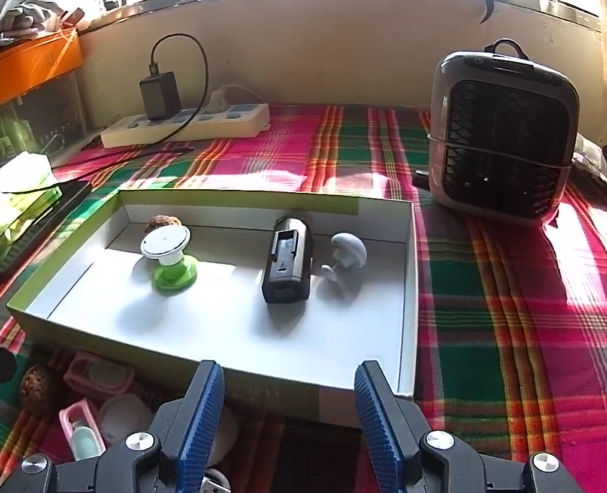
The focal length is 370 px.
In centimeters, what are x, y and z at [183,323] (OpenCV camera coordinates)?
(-7.3, 4.6, 21.3)

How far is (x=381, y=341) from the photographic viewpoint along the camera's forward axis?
194 millimetres

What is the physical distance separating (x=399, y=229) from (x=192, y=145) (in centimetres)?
31.4

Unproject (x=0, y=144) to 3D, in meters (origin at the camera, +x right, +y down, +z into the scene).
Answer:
(-0.506, -0.187, 0.451)

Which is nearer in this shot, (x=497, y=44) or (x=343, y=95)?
(x=497, y=44)

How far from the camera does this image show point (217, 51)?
0.523 metres

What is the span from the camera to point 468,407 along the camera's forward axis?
159 mm

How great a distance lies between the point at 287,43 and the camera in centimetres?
50.5

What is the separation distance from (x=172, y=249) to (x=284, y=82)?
16.57 inches

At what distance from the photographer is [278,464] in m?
0.144

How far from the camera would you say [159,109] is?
1.566 ft

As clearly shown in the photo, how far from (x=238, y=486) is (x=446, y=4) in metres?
0.593

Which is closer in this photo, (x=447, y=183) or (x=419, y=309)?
(x=419, y=309)

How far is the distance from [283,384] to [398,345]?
0.078 meters

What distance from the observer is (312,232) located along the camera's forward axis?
27.1 cm

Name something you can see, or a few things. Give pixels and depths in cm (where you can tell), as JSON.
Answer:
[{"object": "shallow cardboard box", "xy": [271, 367]}, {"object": "grey grilled heater", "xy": [504, 139], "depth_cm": 23.3}]

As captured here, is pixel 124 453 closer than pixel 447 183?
Yes

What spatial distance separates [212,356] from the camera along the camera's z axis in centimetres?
19.3
